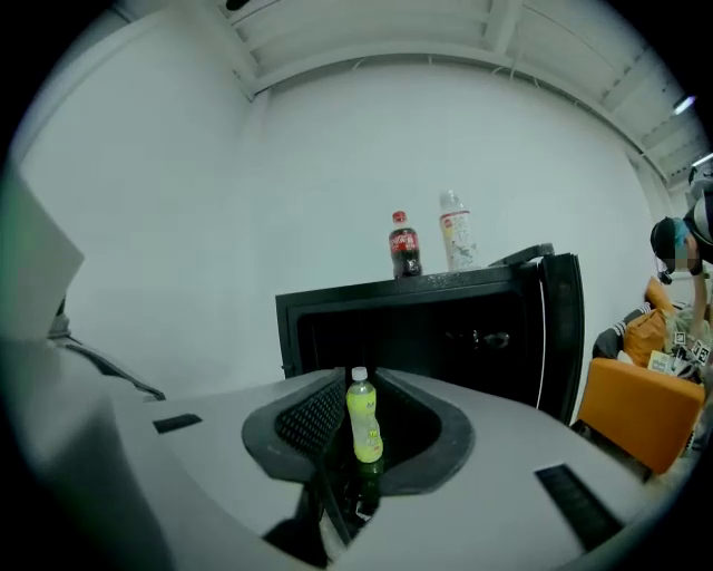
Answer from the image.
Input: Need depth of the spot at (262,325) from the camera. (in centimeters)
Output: 68.2 cm
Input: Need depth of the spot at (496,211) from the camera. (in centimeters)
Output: 55.3 cm
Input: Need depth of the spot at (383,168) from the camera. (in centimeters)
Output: 64.2 cm
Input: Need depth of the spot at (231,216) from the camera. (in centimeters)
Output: 74.0 cm
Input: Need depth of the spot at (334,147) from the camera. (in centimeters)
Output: 69.0 cm
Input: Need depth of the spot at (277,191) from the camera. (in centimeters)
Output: 72.0 cm
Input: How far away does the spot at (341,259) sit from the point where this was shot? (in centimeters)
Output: 64.9 cm
